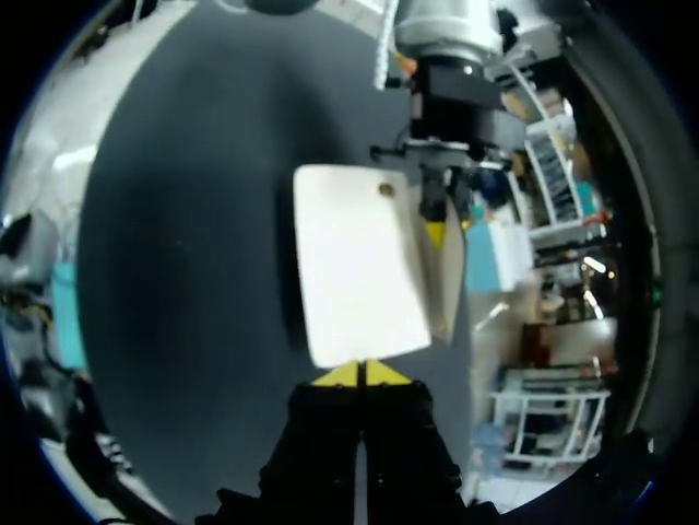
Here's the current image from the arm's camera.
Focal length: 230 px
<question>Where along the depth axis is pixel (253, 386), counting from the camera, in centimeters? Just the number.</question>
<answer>20.3</answer>
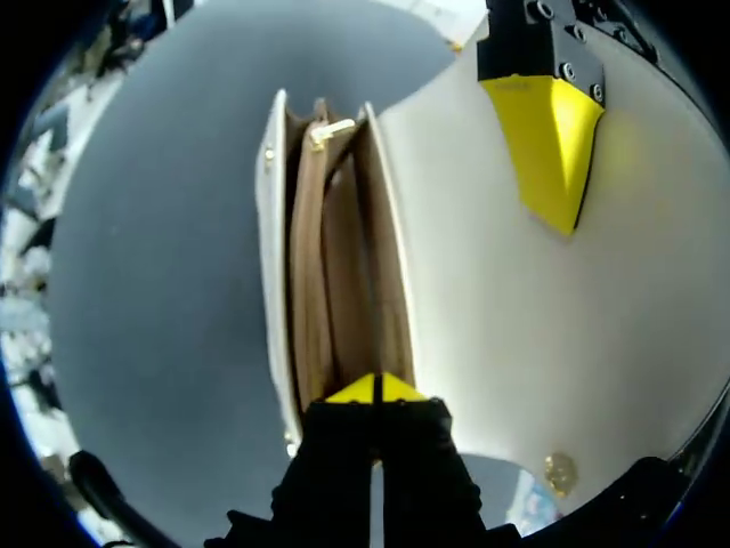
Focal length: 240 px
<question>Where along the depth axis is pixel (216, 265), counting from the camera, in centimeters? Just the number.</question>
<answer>17.1</answer>
